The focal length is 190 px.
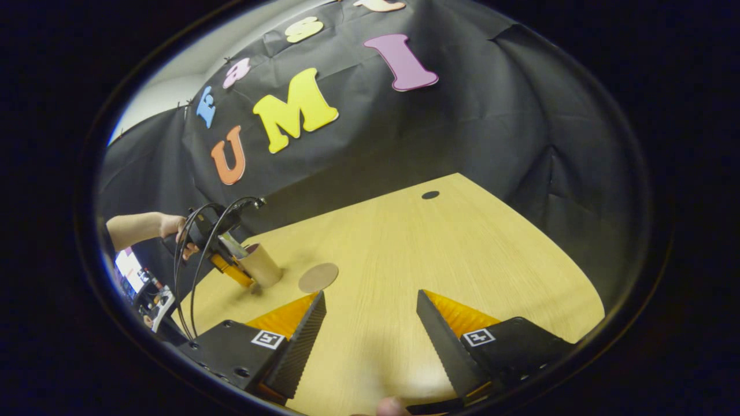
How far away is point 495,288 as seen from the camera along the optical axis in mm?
181

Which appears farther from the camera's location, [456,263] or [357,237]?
[357,237]

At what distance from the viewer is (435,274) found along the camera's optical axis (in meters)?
0.256

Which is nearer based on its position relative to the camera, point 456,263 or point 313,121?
point 456,263

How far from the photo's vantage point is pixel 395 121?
0.537 meters

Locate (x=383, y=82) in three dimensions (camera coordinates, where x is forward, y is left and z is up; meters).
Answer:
(0.470, -0.037, 0.497)

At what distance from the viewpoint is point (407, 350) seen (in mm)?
152

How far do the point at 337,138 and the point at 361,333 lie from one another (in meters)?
0.646

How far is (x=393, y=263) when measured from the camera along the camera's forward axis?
32.1 cm

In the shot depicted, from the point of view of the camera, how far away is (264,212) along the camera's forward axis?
0.817 metres

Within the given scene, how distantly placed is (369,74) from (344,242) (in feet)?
2.074

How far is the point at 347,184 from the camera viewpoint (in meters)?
0.683

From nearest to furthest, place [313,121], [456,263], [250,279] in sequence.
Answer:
[456,263]
[250,279]
[313,121]

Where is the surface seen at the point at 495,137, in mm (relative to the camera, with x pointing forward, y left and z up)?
(457, -406, 283)

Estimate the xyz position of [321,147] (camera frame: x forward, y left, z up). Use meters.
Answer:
(0.636, 0.187, 0.284)

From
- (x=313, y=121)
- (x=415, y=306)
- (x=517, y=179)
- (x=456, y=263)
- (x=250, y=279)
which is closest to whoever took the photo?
(x=415, y=306)

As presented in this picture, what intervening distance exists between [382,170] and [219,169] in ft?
3.230

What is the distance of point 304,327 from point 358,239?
363mm

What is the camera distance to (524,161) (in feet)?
1.442

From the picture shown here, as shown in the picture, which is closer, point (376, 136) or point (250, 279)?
point (250, 279)

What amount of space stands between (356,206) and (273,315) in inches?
23.78

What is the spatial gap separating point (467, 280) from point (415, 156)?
0.493m

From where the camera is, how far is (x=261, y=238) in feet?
2.630
